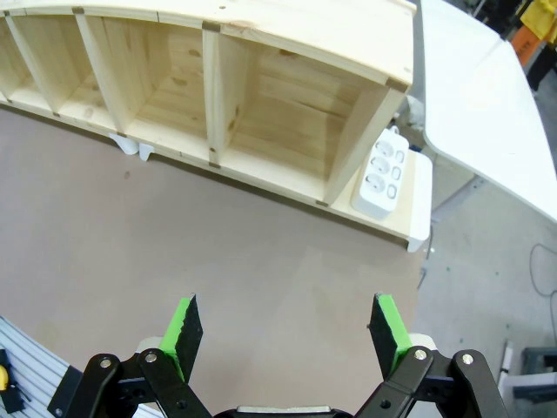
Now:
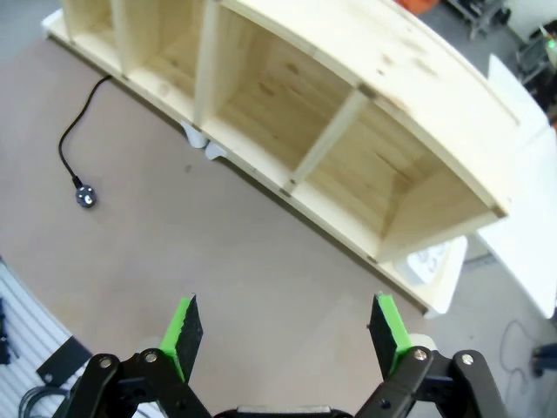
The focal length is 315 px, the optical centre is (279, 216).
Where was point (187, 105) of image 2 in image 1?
[109, 118]
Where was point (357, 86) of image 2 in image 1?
[202, 27]
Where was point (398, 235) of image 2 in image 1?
[336, 168]
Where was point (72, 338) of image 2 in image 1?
[71, 367]
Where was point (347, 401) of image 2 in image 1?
[347, 360]
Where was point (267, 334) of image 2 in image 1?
[237, 309]
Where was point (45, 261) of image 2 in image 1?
[23, 294]
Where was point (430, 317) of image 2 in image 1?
[414, 249]
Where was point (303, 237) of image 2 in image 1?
[250, 204]
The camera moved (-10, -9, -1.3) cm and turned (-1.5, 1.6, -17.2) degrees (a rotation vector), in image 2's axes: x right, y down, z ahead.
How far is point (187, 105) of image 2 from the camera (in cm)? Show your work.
Match in image 1: (109, 118)
Lens distortion: too large to triangulate
Estimated depth ≈ 51.2 cm
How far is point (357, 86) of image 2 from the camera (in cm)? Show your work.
Match in image 1: (202, 27)
Lens distortion: too large to triangulate
Estimated depth ≈ 28.1 cm
